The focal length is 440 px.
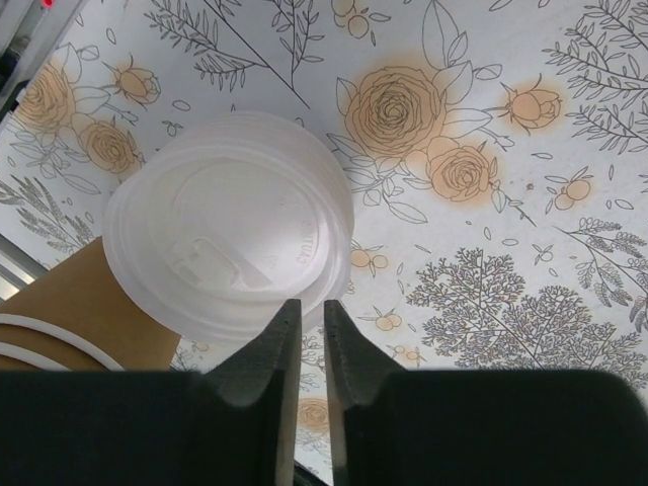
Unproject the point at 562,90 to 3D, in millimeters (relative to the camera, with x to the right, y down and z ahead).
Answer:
(95, -61, 173)

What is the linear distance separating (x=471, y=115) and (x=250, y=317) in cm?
12.7

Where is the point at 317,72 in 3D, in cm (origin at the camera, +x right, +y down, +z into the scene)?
(-0.3, -7.1, 18.3)

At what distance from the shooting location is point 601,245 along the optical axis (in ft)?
0.68

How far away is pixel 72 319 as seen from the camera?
0.17m

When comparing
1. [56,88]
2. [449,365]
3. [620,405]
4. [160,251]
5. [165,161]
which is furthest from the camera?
[449,365]

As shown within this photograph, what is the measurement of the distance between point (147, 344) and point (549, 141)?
7.58 inches

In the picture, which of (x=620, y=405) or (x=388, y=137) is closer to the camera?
(x=620, y=405)

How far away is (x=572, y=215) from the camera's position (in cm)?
20.0

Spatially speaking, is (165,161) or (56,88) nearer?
(165,161)

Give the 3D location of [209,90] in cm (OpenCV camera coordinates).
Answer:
(-5.1, -6.8, 19.4)

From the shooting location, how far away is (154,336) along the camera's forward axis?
0.19 meters

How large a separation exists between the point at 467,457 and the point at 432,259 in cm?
19.8

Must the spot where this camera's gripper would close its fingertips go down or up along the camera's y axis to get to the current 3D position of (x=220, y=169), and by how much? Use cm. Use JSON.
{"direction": "up", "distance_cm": 4.8}

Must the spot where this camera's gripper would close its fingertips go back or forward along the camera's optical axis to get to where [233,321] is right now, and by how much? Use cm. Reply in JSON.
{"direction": "forward", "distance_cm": 3.9}

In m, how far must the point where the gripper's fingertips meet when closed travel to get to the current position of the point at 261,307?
0.05

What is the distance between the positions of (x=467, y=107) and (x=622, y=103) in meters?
0.06

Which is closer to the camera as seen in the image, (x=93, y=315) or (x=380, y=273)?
(x=93, y=315)

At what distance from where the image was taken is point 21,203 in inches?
9.59

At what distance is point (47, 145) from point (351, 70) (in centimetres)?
16.0

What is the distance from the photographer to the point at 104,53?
0.627 ft

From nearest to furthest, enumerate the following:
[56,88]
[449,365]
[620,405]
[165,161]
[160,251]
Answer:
[620,405] → [165,161] → [160,251] → [56,88] → [449,365]

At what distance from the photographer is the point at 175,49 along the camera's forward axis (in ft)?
0.61

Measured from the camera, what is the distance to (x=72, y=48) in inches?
7.56

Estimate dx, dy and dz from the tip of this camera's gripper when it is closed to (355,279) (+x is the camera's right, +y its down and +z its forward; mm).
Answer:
(21, 0, 90)

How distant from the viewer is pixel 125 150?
0.22m

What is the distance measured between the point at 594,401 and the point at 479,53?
16.7cm
